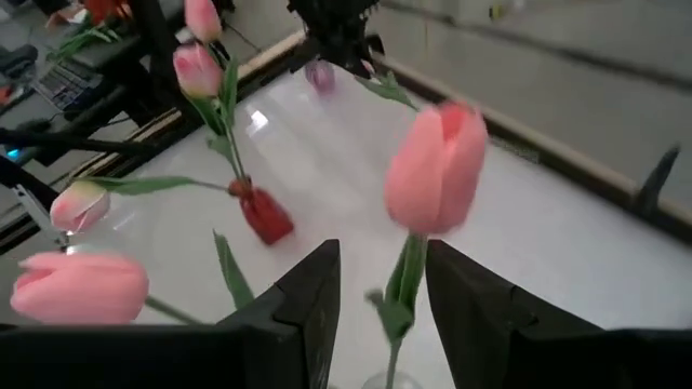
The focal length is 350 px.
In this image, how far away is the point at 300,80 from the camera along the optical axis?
2.726ft

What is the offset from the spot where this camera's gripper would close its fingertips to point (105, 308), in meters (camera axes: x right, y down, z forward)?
(-0.115, 0.030, 0.038)

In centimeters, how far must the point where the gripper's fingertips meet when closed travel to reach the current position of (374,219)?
41.0

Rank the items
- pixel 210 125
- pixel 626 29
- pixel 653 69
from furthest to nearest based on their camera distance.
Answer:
1. pixel 626 29
2. pixel 653 69
3. pixel 210 125

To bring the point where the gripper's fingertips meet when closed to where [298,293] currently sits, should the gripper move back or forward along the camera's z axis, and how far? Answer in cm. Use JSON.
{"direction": "back", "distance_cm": 4.0}

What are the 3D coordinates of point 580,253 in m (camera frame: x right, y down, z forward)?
(0.266, 0.067, 0.401)

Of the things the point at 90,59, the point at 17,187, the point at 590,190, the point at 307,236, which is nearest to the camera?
the point at 590,190

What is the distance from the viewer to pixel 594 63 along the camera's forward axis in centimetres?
182.2

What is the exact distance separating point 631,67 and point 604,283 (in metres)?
1.915

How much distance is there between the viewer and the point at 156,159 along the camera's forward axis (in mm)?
809

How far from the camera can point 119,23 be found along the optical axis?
978 millimetres

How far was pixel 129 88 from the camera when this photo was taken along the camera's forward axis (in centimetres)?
100.1

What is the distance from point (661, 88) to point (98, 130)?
2.263 meters

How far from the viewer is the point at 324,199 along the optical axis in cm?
57.2

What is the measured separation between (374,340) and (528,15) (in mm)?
2564

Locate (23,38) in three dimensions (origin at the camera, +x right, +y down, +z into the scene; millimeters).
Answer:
(-3335, -1604, 3535)

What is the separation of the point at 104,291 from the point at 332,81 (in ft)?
2.225

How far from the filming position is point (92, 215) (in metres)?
0.305

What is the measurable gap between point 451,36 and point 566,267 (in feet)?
7.729

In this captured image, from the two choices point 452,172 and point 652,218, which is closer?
point 452,172

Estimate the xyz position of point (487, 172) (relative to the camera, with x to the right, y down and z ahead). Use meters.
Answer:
(0.200, -0.034, 0.509)

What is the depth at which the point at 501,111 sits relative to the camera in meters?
1.821

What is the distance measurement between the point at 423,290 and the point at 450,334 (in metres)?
0.362

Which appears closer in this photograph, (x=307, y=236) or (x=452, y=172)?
(x=452, y=172)

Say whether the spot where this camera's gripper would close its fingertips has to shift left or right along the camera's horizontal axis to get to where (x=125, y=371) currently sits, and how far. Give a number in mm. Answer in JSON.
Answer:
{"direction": "left", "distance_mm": 33}

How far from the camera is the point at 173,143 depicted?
2.723 feet

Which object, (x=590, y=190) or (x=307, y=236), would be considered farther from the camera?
(x=307, y=236)
